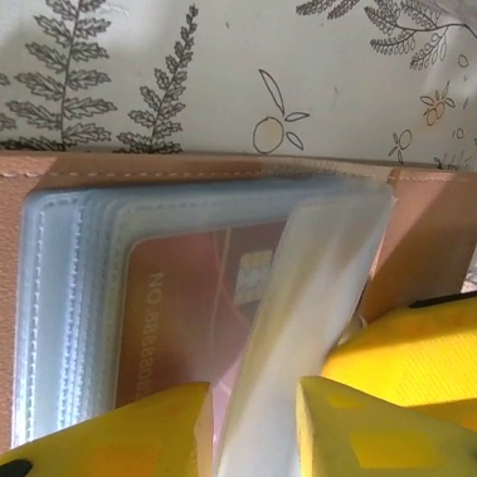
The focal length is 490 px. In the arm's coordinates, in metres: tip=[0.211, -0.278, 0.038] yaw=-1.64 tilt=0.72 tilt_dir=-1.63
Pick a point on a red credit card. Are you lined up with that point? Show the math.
Red credit card: pixel (191, 298)
Where the gripper would land if it went straight down: (224, 377)
Gap right in the picture ≈ -0.007 m
Gap up in the picture ≈ 0.023 m
Picture right, in the arm's axes = (cos(yaw), sin(yaw)) = (cos(-1.64), sin(-1.64)) = (-0.069, -0.998)
Picture up, in the arm's axes = (-sin(yaw), cos(yaw)) = (0.998, -0.069)
Move = gap right · picture right + gap up · picture up = -0.007 · (-0.069, -0.998) + 0.023 · (0.998, -0.069) = (0.023, 0.005) m
Goal = tip + move = (0.211, -0.278) + (0.023, 0.005) = (0.234, -0.273) m
Distance to move = √(0.023² + 0.005²) = 0.024 m
Lined up (within 0.02 m)? 0.024 ≥ 0.02, so no
